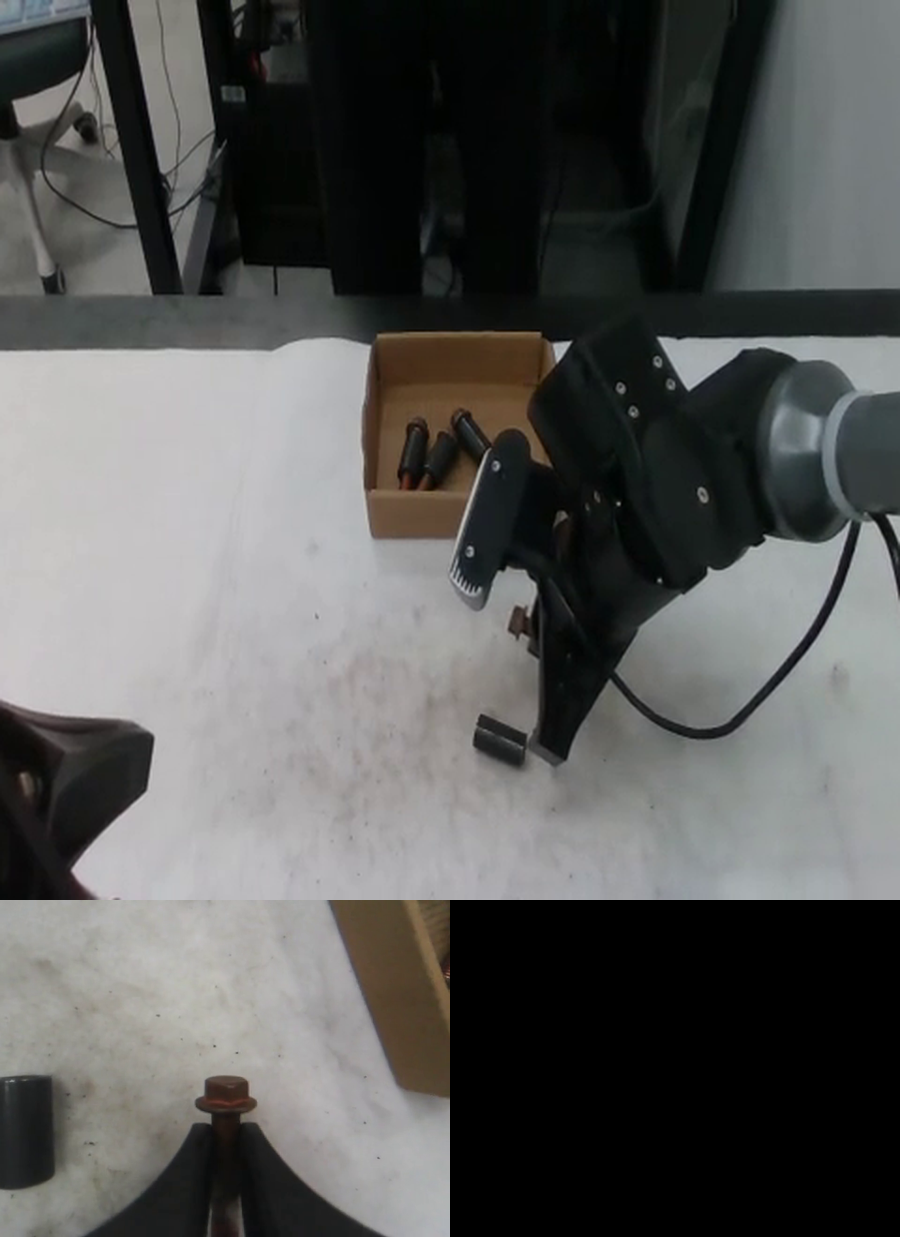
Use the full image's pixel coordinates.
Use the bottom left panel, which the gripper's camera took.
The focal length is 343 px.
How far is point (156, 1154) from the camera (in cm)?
13.4
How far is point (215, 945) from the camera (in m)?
0.14
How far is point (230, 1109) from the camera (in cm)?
10.5
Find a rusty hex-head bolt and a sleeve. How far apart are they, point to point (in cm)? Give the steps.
Rusty hex-head bolt: pixel (225, 1099), depth: about 10.7 cm
Sleeve: pixel (26, 1130), depth: about 10.8 cm
Difference in the image plane: about 6.3 cm
Depth difference = 10.8 - 10.7 = 0.1 cm
Distance = sqrt(difference in the image plane^2 + depth difference^2) = sqrt(6.3^2 + 0.1^2) = 6.3 cm
